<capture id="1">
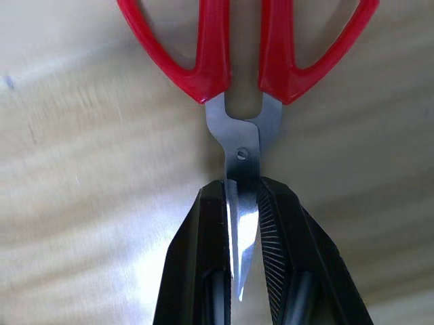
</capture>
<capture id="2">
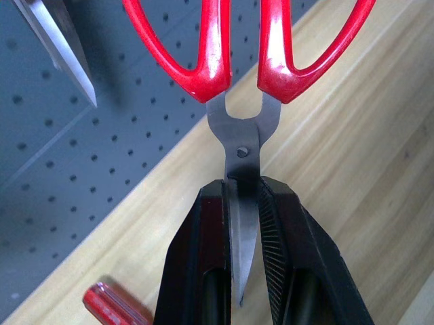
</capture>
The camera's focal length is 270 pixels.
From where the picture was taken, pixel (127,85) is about 21.8 cm away.
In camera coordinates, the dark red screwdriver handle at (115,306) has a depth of 21.1 cm.
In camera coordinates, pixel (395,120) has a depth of 22.8 cm.
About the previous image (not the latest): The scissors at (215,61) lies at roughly 9.1 cm from the camera.
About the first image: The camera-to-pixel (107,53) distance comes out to 9.5 cm.
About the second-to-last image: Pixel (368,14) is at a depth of 9.2 cm.
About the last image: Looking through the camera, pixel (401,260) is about 18.1 cm away.
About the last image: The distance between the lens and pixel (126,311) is 20.9 cm.
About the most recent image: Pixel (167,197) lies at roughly 26.2 cm from the camera.
